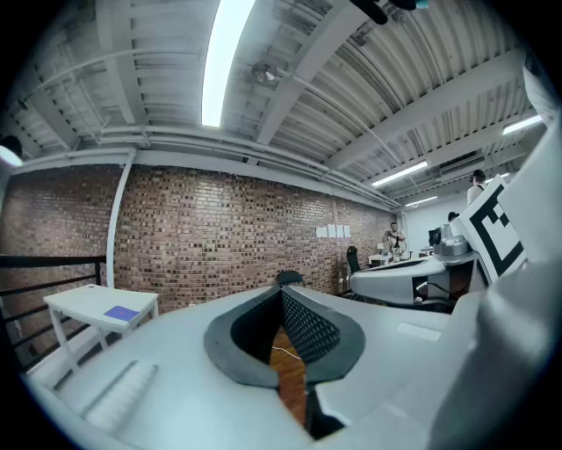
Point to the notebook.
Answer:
(121, 311)

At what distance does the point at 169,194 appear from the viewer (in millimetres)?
1541

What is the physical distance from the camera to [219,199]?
1879 mm

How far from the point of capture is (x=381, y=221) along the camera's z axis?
14.473 ft

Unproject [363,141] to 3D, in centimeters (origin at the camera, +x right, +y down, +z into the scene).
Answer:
(140.7, -139.3, 185.3)

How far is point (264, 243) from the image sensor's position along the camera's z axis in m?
2.100

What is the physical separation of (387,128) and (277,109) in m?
1.675

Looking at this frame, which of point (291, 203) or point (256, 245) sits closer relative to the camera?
point (256, 245)

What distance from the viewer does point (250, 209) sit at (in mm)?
2095

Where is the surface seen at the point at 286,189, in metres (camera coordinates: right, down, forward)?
(0.095, -0.633, 2.503)

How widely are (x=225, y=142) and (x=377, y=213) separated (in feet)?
16.905

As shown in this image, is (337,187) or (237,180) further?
(337,187)

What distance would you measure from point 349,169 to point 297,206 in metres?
1.816

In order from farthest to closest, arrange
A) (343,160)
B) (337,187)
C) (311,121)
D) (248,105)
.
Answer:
1. (337,187)
2. (343,160)
3. (311,121)
4. (248,105)

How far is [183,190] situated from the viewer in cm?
164.9

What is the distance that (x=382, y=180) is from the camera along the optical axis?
2.348 meters

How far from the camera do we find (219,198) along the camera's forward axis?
6.178 feet

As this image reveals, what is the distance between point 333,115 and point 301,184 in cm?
140.8
